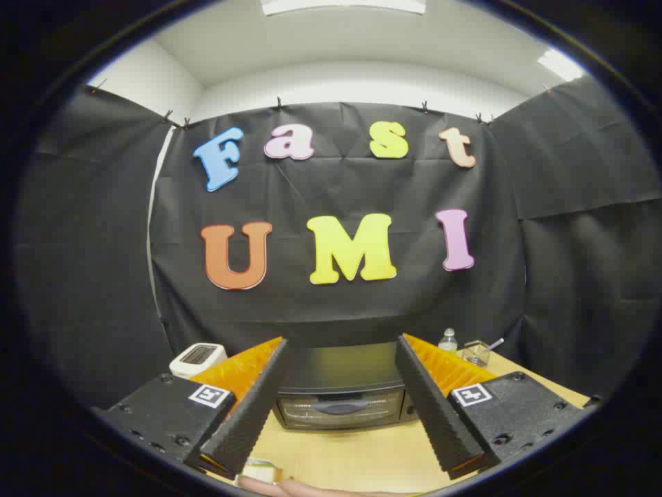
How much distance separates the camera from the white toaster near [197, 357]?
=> ~0.479 m
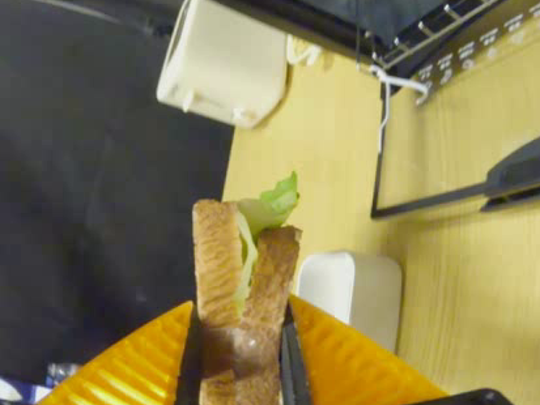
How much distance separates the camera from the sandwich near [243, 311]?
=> ~0.129 m
